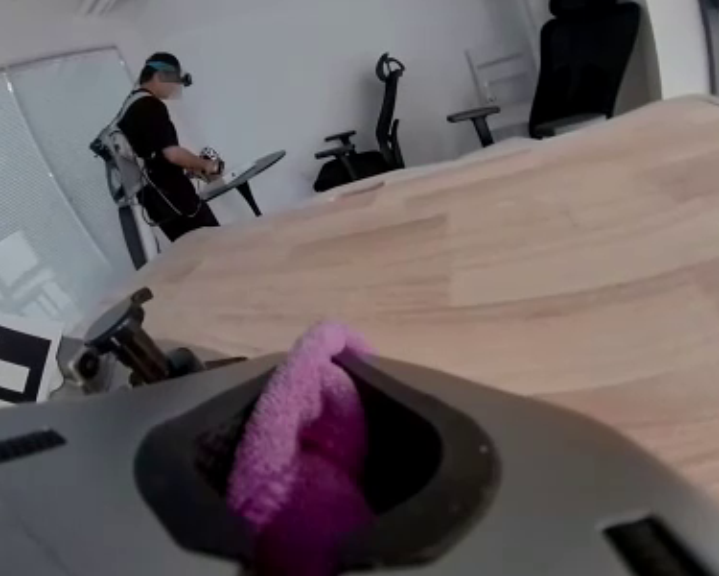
<question>From where this photo was taken, how far away is the pump @ column 129, row 342?</question>
<answer>0.12 meters.</answer>
<question>Is the person @ column 162, row 166 more than 0.62 meters from where the picture was taken? Return a boolean.</question>
<answer>True</answer>
<question>Can you tell how far the spot at column 232, row 164 is from the camera?</question>
<answer>2.30 meters.</answer>
<question>Which is farther out, the spot at column 576, row 123 or the spot at column 474, row 14?</question>
<answer>The spot at column 474, row 14.</answer>
